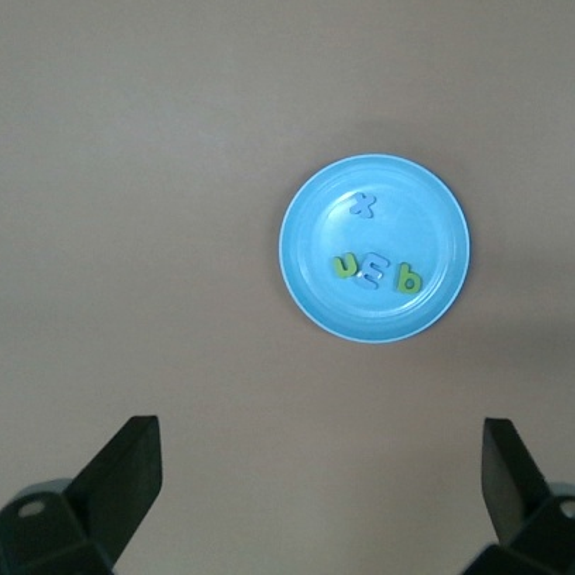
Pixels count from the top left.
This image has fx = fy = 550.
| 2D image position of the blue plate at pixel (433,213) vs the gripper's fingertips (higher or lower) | higher |
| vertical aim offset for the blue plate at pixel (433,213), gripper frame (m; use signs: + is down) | -0.06 |
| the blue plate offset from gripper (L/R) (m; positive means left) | -0.09 |
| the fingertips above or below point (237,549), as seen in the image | above |
